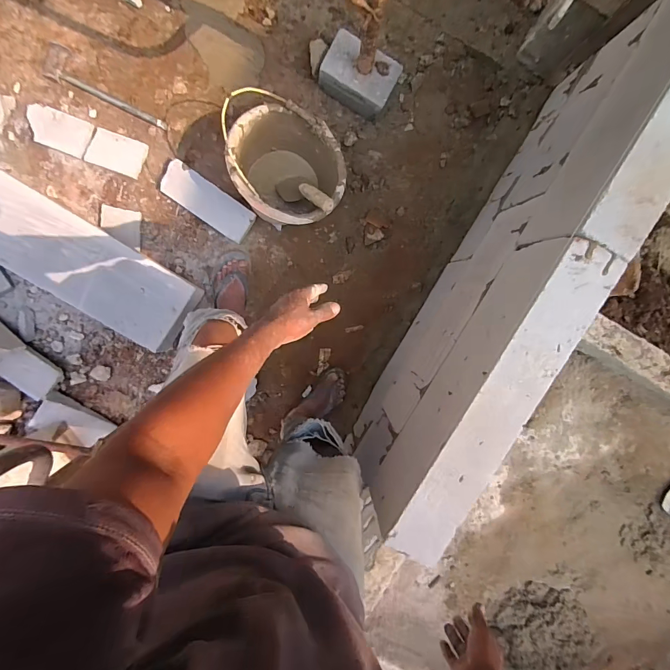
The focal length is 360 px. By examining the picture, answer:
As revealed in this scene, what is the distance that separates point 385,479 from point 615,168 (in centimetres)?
67.9

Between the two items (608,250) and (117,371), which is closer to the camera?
(608,250)

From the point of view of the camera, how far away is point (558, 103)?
39.68 inches

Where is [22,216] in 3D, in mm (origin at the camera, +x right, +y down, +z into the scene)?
(-800, -305, 929)

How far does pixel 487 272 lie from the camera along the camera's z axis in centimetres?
82.6

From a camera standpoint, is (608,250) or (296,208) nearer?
(608,250)

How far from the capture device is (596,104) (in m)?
0.768

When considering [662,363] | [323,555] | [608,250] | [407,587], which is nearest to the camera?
[323,555]

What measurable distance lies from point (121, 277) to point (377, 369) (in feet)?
2.595

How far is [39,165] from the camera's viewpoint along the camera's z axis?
41.73 inches

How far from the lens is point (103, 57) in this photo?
3.470 ft

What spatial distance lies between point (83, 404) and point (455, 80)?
154.3cm

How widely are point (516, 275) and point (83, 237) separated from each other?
106.3 cm

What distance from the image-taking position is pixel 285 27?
1.143m

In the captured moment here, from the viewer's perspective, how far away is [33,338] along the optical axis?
106.8 centimetres

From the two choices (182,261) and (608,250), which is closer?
(608,250)

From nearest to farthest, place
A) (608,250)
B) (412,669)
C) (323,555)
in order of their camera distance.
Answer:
1. (323,555)
2. (608,250)
3. (412,669)

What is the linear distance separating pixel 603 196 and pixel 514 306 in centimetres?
21.2

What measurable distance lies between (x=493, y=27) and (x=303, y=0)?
1.996ft

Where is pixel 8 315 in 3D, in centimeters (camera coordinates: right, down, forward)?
(-94.4, -5.5, 105.1)

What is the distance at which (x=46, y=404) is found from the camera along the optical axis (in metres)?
1.066

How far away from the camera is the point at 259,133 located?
0.940m

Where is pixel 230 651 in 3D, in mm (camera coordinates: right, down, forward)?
(-61, 185, 211)
